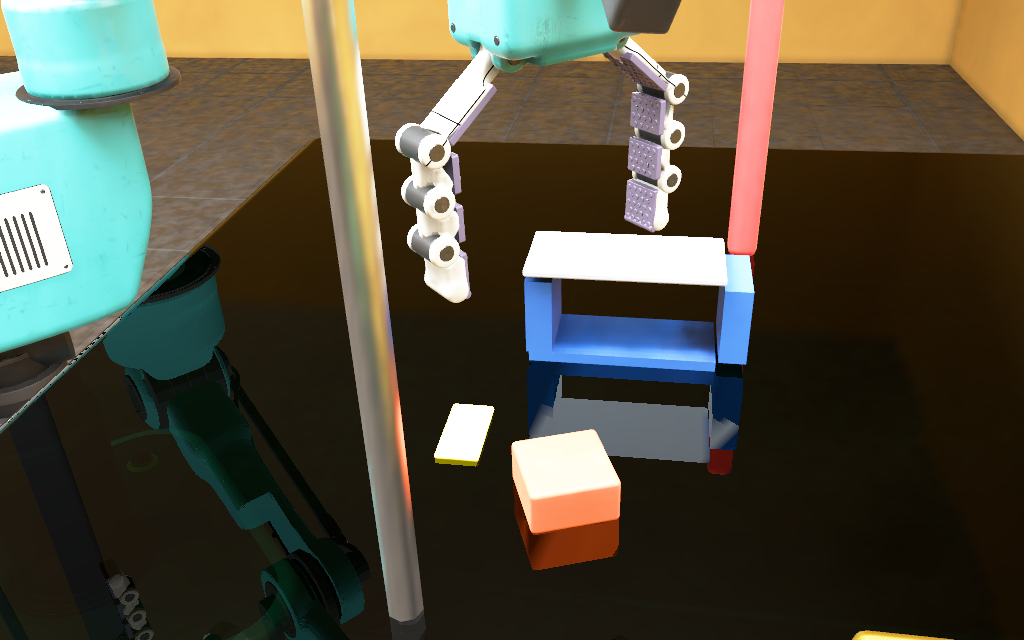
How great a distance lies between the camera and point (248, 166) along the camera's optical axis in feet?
10.973

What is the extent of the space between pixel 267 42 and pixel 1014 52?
349.2 centimetres

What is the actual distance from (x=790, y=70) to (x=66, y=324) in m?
3.892

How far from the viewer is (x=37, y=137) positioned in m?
0.925

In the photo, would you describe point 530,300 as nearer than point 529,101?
Yes

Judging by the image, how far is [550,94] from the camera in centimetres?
403.2

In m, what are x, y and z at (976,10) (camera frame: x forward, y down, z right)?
(3.909, -1.343, 2.016)

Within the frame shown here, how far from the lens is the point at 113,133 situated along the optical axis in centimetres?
98.6

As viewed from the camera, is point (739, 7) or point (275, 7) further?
point (275, 7)

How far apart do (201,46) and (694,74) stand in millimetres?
2603

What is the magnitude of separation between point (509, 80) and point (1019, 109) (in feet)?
6.999

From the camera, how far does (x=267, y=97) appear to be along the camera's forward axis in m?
4.137

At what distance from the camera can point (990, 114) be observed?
3.590 metres

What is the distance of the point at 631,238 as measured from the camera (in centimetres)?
69.1

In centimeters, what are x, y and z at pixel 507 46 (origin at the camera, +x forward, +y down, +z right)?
(37.2, -11.3, -0.2)

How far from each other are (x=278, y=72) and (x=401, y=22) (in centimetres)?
67.0

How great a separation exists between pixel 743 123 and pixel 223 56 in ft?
15.031

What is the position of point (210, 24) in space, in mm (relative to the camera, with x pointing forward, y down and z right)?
(4748, -1558, -1589)

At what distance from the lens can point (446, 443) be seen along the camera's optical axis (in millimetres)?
604

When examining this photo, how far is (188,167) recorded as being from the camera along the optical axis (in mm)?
3356

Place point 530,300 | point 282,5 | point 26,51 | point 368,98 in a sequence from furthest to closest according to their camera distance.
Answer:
point 282,5
point 368,98
point 26,51
point 530,300

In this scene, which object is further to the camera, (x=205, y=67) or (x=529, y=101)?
(x=205, y=67)

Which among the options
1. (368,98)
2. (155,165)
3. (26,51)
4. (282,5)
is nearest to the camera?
(26,51)
